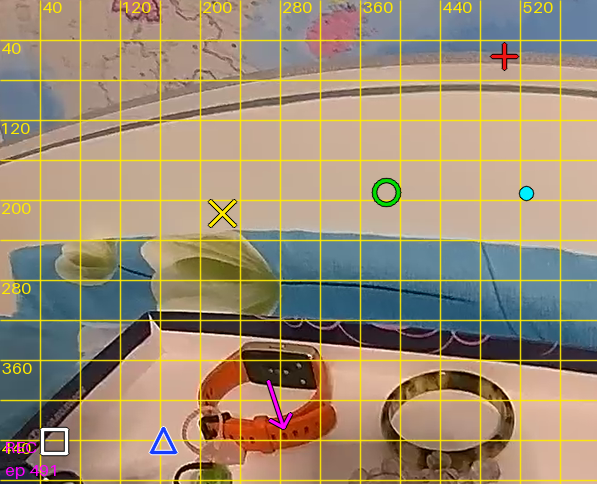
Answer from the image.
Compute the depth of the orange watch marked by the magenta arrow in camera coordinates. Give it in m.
roughly 0.232 m

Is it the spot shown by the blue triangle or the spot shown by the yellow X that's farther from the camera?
the spot shown by the yellow X

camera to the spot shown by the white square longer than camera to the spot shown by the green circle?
nope

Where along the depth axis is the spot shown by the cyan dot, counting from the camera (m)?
roughly 0.296 m

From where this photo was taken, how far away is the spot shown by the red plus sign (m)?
roughly 0.273 m

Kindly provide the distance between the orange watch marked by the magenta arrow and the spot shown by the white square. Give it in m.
roughly 0.127 m

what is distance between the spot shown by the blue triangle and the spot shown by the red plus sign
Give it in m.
roughly 0.273 m

